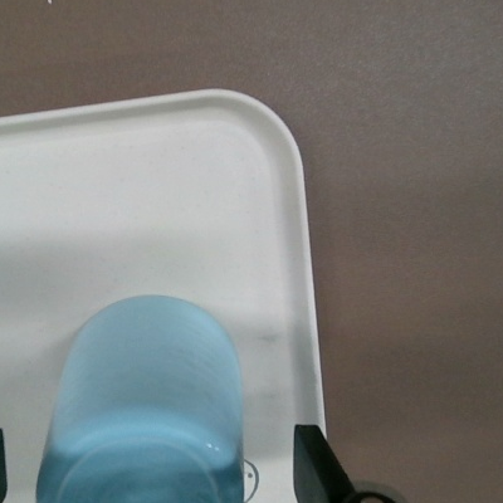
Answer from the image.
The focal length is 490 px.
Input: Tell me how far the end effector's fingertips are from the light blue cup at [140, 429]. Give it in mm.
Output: Around 48 mm.
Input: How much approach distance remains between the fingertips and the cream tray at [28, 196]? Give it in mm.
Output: Around 36 mm.
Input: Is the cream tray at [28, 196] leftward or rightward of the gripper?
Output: Left.
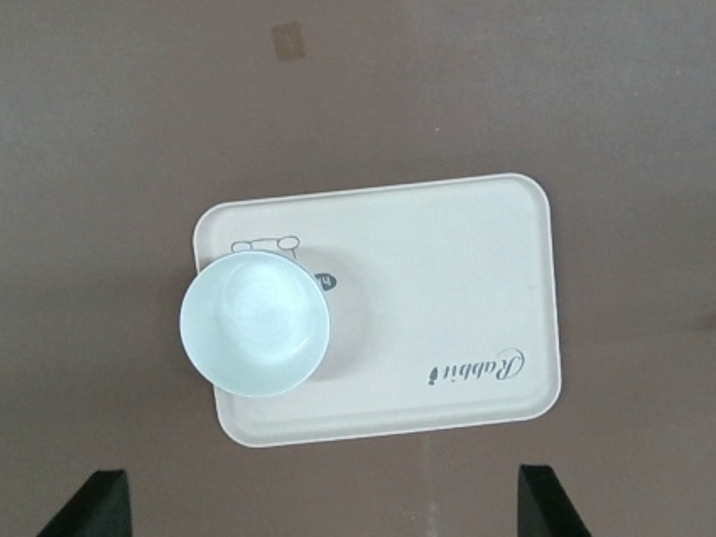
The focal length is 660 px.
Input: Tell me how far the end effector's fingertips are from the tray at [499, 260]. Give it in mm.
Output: Around 425 mm.
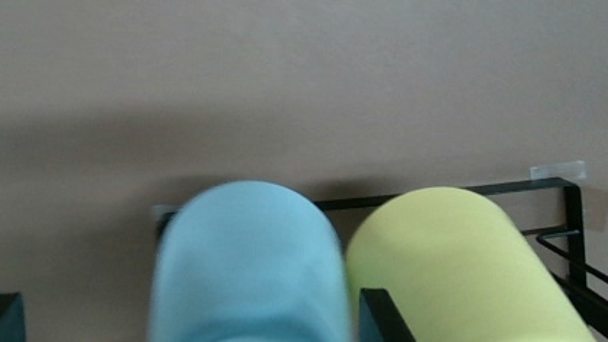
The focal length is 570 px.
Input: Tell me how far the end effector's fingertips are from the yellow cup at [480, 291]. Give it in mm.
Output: Around 89 mm.
